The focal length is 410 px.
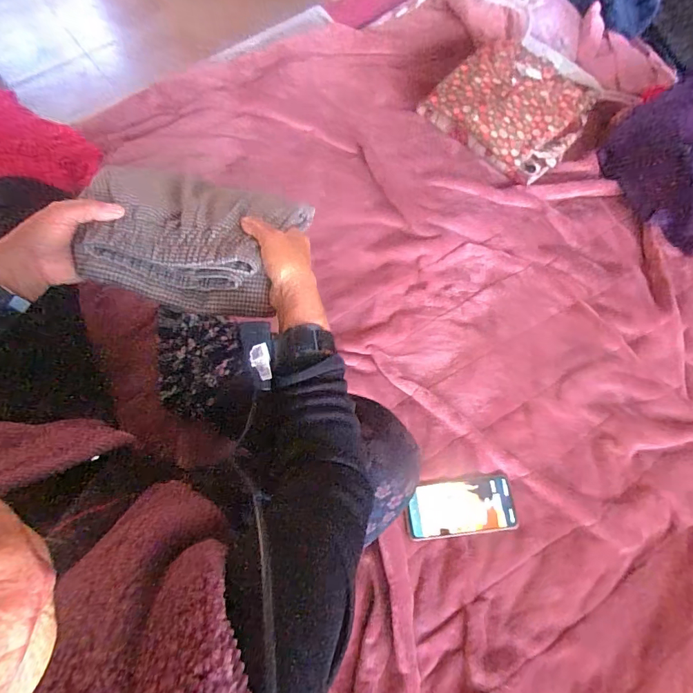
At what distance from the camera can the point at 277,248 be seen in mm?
437

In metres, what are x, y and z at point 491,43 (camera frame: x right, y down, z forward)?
(0.293, -0.612, 0.834)

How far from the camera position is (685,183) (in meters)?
0.73

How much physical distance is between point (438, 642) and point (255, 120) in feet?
3.18

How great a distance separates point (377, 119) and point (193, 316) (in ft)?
1.84

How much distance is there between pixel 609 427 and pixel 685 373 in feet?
0.55

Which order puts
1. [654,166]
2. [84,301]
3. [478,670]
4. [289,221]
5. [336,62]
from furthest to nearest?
1. [336,62]
2. [654,166]
3. [84,301]
4. [478,670]
5. [289,221]

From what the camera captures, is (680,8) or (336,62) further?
(680,8)

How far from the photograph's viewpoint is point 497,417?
0.68m

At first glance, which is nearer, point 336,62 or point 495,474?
point 495,474

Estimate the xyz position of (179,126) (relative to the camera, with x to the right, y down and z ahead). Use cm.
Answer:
(-33.8, -44.6, 84.0)

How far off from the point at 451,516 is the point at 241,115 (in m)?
0.86

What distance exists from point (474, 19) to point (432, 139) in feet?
1.03

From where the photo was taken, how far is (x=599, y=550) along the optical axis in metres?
0.60

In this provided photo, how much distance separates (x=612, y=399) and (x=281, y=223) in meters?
0.60

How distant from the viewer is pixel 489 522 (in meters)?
0.62

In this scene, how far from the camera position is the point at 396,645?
0.53 meters

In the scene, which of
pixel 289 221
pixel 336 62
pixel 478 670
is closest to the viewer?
pixel 289 221

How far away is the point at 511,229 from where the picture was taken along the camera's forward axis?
77.8 centimetres

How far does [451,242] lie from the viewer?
75.9 centimetres

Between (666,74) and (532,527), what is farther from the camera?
(666,74)

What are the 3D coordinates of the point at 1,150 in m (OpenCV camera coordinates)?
(-0.605, -0.343, 0.725)

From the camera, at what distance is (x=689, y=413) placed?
26.58 inches
